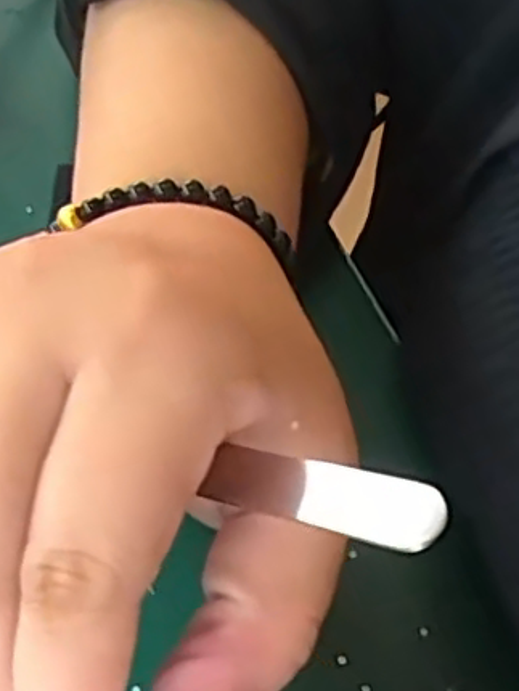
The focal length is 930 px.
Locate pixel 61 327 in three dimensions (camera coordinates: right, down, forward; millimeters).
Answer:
(-31, -3, 142)

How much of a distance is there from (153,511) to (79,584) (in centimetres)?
1.5

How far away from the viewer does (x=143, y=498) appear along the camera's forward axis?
137 millimetres

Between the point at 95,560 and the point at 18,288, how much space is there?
45mm

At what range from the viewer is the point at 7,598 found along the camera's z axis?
0.444ft

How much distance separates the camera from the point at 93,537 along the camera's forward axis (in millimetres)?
133

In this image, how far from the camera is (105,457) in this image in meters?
0.14

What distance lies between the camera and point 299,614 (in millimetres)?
159

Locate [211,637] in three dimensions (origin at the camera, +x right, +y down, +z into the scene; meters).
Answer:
(-0.008, 0.049, 0.152)

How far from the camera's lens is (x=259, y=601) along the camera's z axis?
156 millimetres

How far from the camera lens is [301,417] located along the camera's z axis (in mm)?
170

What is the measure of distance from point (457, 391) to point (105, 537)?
136 millimetres

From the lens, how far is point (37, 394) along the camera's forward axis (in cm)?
14.0

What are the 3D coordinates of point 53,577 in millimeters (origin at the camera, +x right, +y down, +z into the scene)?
(-30, 35, 133)

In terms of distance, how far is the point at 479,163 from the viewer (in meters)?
0.27
